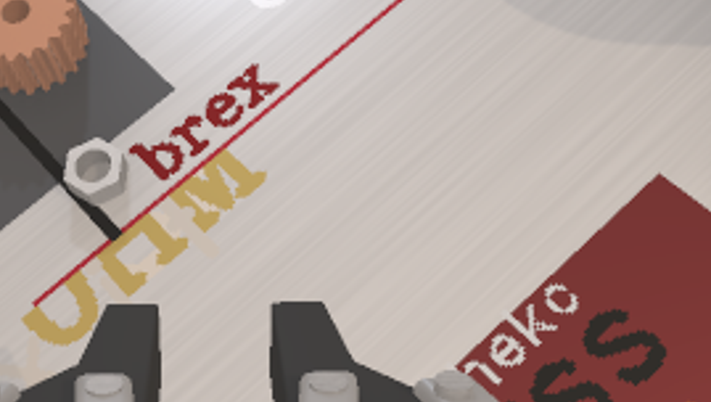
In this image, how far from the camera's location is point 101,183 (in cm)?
19.4

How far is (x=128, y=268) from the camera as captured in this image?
19.3cm

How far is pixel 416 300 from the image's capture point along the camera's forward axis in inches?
7.53

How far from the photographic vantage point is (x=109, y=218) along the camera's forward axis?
0.649 feet

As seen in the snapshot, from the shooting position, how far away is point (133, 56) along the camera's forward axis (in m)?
0.216

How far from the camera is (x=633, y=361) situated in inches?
7.37

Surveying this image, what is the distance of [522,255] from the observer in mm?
196

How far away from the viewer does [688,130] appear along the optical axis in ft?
0.686
